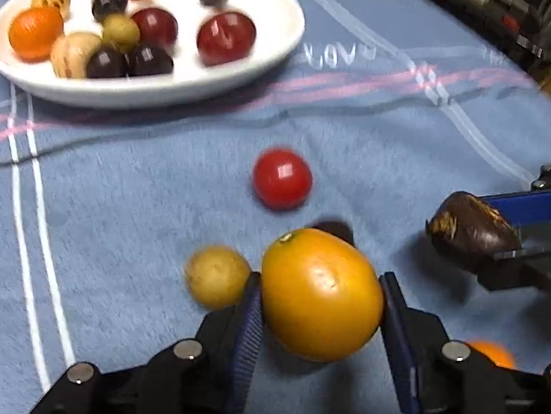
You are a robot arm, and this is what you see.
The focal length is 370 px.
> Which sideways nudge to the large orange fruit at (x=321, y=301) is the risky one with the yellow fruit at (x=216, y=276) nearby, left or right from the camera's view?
left
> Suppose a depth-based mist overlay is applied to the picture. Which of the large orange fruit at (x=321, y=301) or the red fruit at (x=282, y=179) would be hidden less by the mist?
the large orange fruit
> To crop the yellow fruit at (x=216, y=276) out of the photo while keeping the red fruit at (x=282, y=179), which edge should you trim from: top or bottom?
bottom
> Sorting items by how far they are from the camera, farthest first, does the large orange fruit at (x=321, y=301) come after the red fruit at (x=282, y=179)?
yes
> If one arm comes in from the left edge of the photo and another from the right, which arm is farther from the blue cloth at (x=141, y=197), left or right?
right
